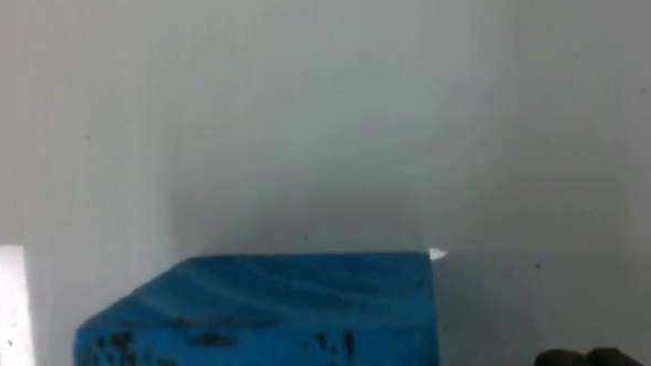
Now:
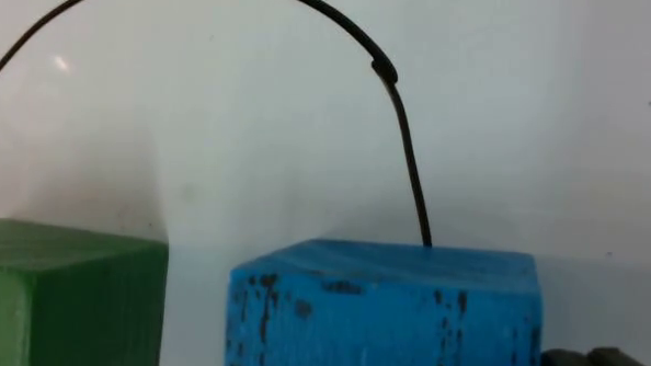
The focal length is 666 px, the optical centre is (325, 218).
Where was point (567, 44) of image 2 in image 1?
[16, 75]
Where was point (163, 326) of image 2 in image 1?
out of view
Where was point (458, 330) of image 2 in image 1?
moved
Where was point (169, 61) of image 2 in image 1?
out of view
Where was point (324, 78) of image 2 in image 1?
out of view
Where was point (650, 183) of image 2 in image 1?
[109, 208]
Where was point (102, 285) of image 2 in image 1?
out of view
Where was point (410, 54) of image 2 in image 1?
out of view
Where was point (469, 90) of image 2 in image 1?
out of view
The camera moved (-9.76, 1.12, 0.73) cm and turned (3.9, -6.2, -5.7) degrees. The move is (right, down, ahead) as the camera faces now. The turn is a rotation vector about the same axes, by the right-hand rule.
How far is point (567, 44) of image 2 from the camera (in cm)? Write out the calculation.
Same point in image 1: (16, 75)
Lens distortion: small
Without the rotation = (16, 75) rotated by (-3.9, 6.2, 5.7) degrees = (115, 102)
Parallax in x = 115 − 567 = -452 px
Pixels from centre = 115 − 325 = -210 px
Depth = (focal length × move right − pixels from centre × move ahead) / parallax = (666 × (-9.76) − (-210) × 0.73) / (-452) = (-6500.16 − (-153.3)) / (-452) = -6346.86 / (-452) = 14.0 cm
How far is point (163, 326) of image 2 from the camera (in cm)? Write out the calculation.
Same point in image 1: out of view, so can't triangulate
Depth ≈ 16.9 cm
